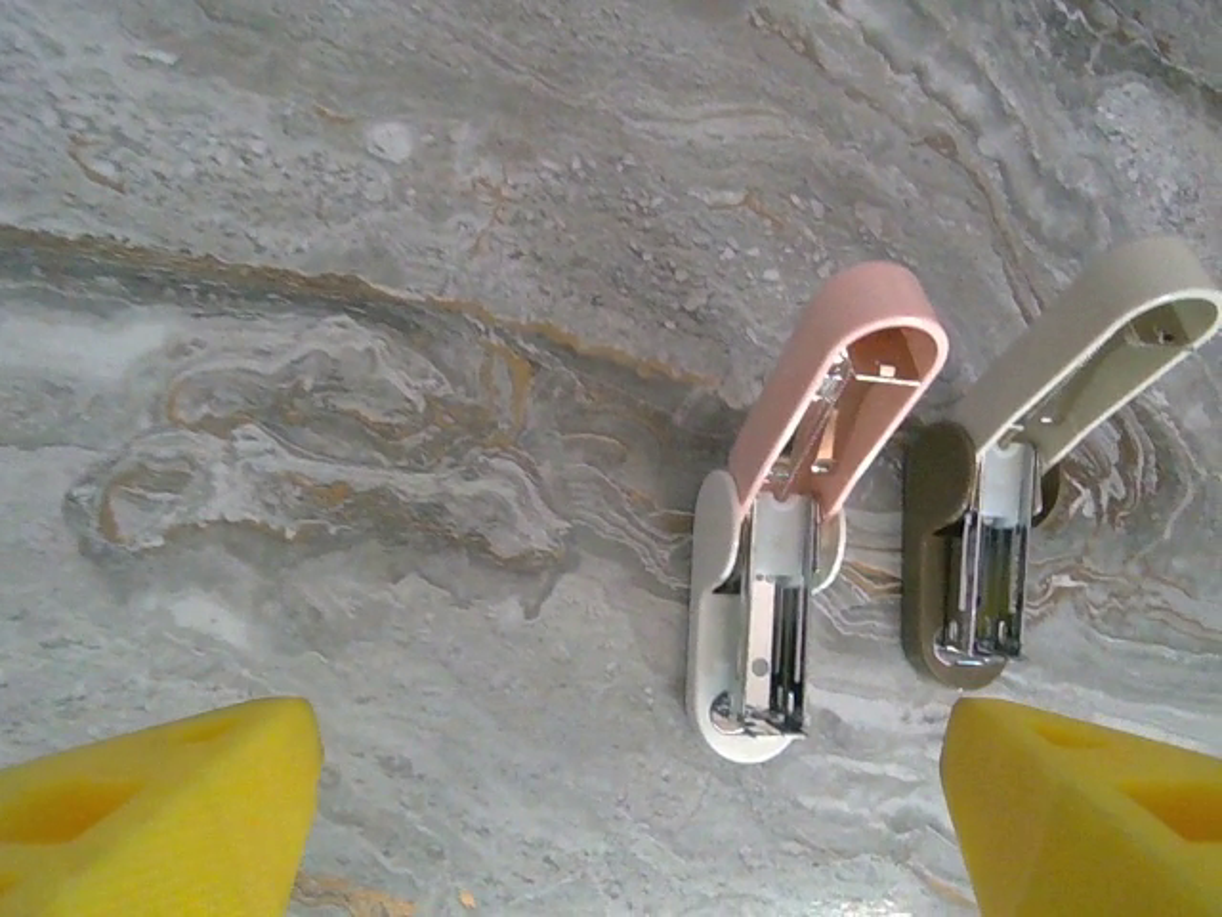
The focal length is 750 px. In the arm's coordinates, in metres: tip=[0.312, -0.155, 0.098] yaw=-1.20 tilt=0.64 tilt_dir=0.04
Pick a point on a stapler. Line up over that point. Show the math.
Stapler: at (774, 593)
Spot straight below the gripper: (547, 667)
Gap right in the image ~ 0.048 m
Gap up in the image ~ 0.017 m
Image right, in the arm's axes = (cos(yaw), sin(yaw)) = (cos(-1.20), sin(-1.20)) = (0.362, -0.932)
Image up, in the arm's axes = (-sin(yaw), cos(yaw)) = (0.932, 0.362)
Move = gap right * image right + gap up * image up = 0.048 * (0.362, -0.932) + 0.017 * (0.932, 0.362) = (0.033, -0.039) m
New position = tip + move = (0.312, -0.155) + (0.033, -0.039) = (0.345, -0.194) m
Length of the move = sqrt(0.033**2 + (-0.039)**2) = 0.051 m
Lined up already (within 0.02 m)? 0.051 >= 0.02, so no
